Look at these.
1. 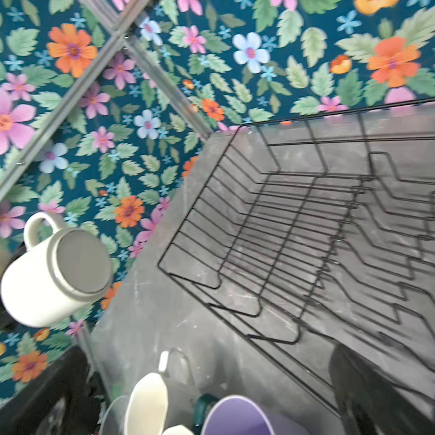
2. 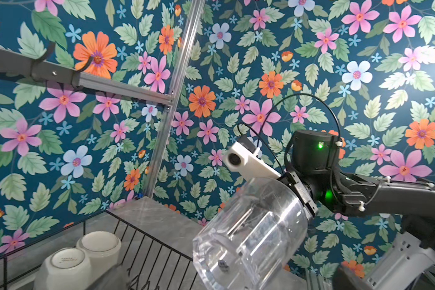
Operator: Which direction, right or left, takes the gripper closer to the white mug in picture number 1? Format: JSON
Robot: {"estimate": "left"}
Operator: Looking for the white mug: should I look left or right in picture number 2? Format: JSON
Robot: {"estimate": "left"}
